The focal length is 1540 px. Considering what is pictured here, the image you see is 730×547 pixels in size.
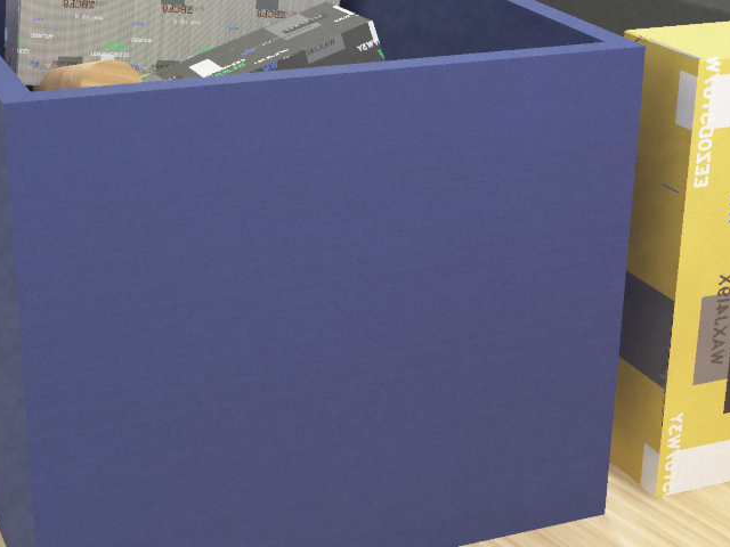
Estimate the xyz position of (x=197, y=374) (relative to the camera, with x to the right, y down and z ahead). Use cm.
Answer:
(-6.5, 3.9, 60.1)

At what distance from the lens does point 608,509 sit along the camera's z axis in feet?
2.35

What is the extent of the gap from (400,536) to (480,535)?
40 mm

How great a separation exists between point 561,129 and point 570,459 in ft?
0.51

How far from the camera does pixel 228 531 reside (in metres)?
0.63

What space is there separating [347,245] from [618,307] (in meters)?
0.14

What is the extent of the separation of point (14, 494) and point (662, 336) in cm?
29.3

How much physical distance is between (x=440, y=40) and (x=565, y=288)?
18.0cm

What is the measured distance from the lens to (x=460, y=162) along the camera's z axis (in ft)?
2.01

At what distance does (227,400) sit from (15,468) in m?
0.09

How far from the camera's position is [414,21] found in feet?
2.64

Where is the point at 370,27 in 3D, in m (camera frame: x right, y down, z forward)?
(0.002, -0.109, 0.685)

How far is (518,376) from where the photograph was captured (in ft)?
2.18

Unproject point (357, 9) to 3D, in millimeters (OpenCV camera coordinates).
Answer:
(-4, -149, 872)

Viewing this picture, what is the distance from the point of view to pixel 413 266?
2.041 feet

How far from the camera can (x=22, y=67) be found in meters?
0.81

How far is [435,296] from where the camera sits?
24.87 inches

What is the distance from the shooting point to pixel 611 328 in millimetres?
674
